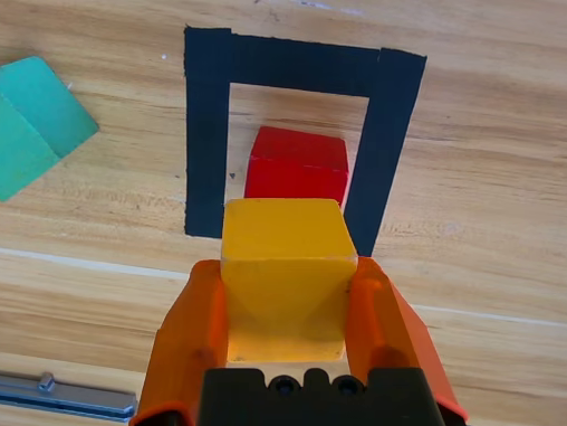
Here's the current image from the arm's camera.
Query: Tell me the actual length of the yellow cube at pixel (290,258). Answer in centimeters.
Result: 5.5cm.
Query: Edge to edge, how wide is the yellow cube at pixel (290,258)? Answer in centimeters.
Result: 3.8cm.
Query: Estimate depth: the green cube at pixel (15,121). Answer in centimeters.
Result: 17.0cm.
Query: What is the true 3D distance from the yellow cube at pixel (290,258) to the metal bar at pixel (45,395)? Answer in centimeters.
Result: 26.6cm.
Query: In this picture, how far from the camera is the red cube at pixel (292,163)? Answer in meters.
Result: 0.169m.
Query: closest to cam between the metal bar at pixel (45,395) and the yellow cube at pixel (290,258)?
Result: The yellow cube.
